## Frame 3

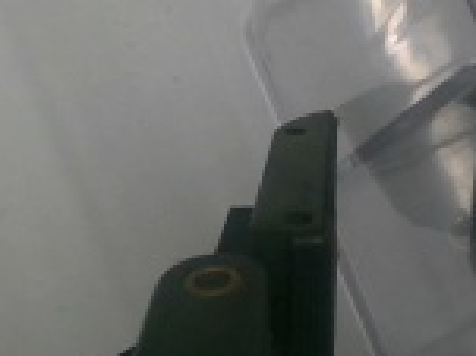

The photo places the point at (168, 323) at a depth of 0.065 m.
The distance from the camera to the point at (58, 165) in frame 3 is 0.147 m.
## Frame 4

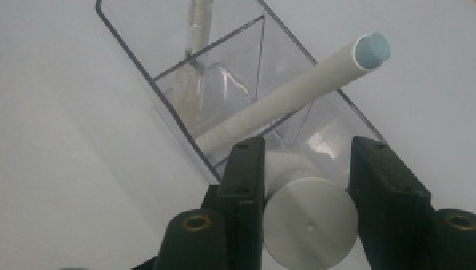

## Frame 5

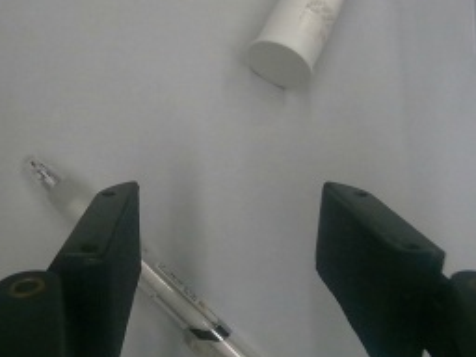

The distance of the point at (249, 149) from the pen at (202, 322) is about 0.069 m.
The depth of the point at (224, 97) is 0.164 m.
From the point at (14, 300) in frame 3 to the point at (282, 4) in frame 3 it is 0.085 m.
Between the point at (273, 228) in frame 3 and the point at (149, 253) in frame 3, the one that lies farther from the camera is the point at (149, 253) in frame 3.
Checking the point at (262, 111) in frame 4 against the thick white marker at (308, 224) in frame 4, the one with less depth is the thick white marker at (308, 224) in frame 4.
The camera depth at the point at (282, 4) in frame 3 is 0.158 m.
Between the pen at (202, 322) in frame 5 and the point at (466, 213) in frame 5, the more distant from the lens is the point at (466, 213) in frame 5.
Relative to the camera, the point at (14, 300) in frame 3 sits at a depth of 0.143 m.
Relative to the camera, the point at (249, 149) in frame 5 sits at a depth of 0.164 m.
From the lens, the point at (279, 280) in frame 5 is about 0.159 m away.
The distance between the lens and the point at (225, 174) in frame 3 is 0.149 m.
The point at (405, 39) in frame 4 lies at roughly 0.271 m from the camera.
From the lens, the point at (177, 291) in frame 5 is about 0.148 m away.
